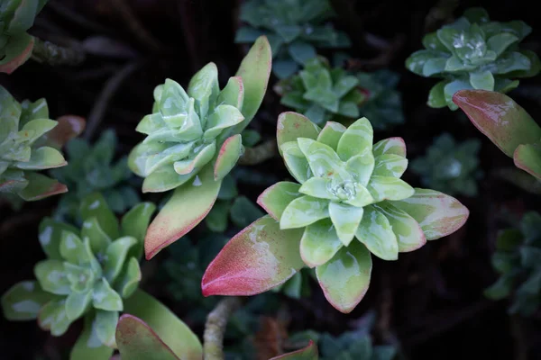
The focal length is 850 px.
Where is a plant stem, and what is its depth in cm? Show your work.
Location: (57, 53)
Endpoints: (32, 49), (85, 57)
Span in the image = sqrt((85 - 32)^2 + (57 - 49)^2) = 54 px
Real span: about 2.4 cm
Depth = focal length * real span / span in the image = 850 * 2.4 / 54 = 37.8 cm
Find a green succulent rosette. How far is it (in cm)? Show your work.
Location: (332, 215)
Endpoints: (202, 280), (444, 193)
Span in the image = sqrt((444 - 202)^2 + (280 - 193)^2) = 257 px
Real span: about 9.4 cm
Depth = focal length * real span / span in the image = 850 * 9.4 / 257 = 31.1 cm
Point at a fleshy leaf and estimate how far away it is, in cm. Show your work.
Location: (254, 260)
Endpoints: (203, 289), (301, 234)
Span in the image = sqrt((301 - 203)^2 + (289 - 234)^2) = 112 px
Real span: about 4.1 cm
Depth = focal length * real span / span in the image = 850 * 4.1 / 112 = 31.1 cm
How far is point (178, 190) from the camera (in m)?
0.342
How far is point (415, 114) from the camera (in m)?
0.471
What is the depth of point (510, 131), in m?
0.329
